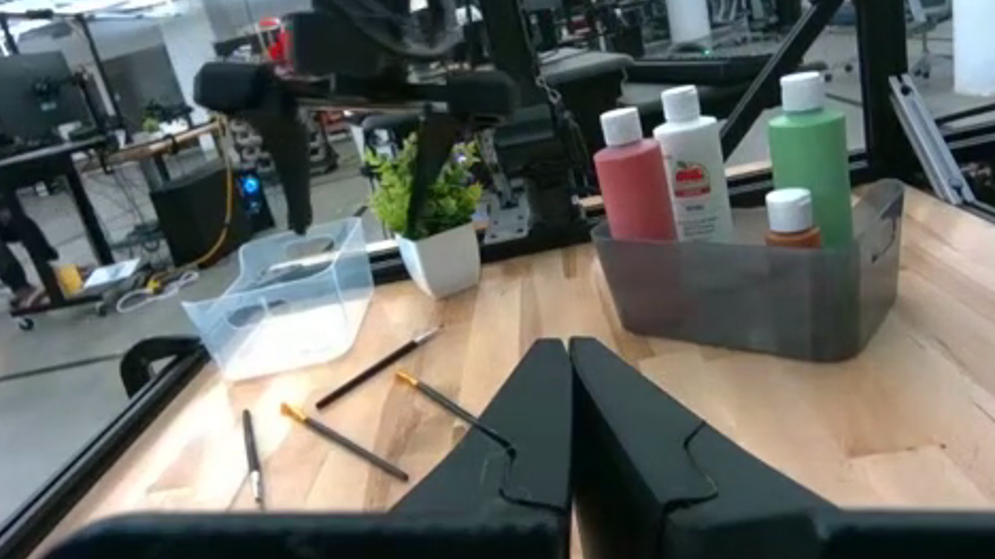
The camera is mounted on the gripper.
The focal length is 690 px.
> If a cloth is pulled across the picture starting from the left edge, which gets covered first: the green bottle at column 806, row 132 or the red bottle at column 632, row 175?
the red bottle
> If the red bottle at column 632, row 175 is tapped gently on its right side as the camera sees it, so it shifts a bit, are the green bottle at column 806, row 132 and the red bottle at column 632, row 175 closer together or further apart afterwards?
further apart
